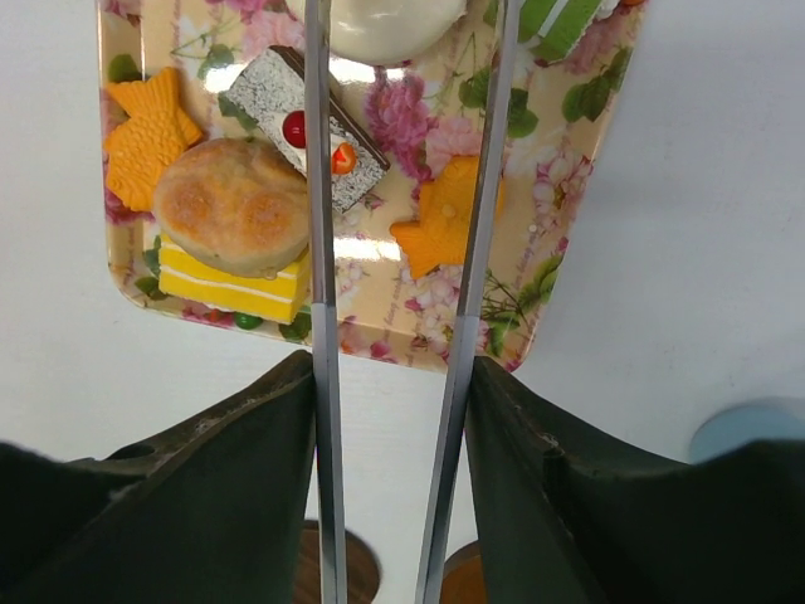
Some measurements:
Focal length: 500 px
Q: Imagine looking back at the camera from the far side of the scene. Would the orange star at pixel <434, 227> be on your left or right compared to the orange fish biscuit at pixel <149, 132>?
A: Left.
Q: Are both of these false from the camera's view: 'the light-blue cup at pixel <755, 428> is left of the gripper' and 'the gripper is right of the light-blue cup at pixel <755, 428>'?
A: Yes.
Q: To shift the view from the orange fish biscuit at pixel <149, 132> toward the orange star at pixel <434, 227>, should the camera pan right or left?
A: Right.
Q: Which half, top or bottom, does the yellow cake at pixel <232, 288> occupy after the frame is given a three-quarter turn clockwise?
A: Bottom.
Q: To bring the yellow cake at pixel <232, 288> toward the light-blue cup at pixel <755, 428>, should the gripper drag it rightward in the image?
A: Yes.
